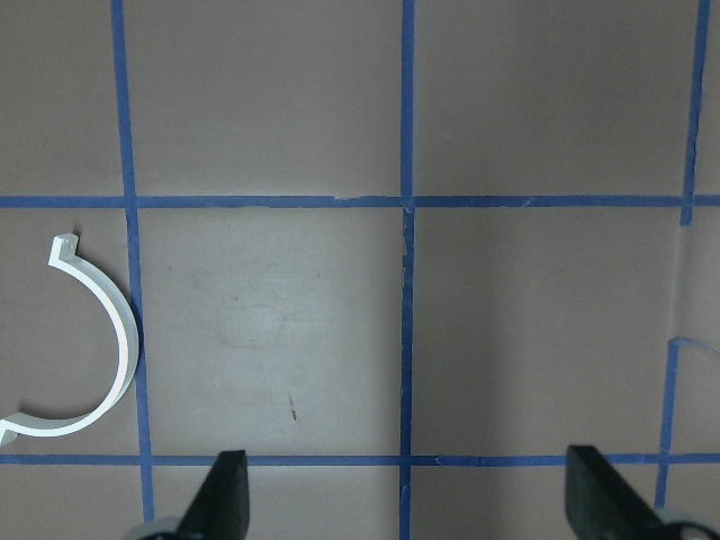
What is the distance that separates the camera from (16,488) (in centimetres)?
49.0

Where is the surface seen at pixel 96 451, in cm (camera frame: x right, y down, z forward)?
(-24.8, 16.7, 48.4)

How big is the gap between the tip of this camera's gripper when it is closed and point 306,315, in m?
0.312

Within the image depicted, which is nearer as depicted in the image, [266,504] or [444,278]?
[444,278]

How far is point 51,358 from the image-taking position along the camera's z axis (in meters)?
0.471

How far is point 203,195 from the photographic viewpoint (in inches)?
17.72

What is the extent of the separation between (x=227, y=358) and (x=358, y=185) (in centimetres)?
19.4

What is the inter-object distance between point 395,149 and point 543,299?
0.612 feet

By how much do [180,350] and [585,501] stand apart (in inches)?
15.91

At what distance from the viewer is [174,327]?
46.7 centimetres

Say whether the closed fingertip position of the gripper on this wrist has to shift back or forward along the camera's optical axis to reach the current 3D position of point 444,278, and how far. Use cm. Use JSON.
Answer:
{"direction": "forward", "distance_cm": 30.0}

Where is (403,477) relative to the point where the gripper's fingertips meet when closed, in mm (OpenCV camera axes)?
(25, 135, 328)

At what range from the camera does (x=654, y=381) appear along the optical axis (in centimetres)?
47.5

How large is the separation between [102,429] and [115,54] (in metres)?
0.332

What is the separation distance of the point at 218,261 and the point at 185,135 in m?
0.111

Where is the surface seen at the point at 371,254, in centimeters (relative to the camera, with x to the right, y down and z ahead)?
(0.8, -1.5, 45.8)

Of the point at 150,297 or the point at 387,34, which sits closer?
the point at 387,34

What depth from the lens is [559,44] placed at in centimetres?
43.2

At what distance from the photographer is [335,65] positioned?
0.435 m

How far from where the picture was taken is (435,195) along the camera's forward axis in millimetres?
450

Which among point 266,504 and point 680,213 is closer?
point 680,213

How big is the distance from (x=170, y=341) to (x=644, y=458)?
0.449 meters

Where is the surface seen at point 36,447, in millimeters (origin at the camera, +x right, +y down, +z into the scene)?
(-304, 163, 483)

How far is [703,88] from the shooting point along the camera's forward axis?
437mm

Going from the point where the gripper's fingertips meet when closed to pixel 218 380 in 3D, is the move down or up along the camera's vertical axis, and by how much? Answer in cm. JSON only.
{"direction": "down", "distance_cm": 4.1}
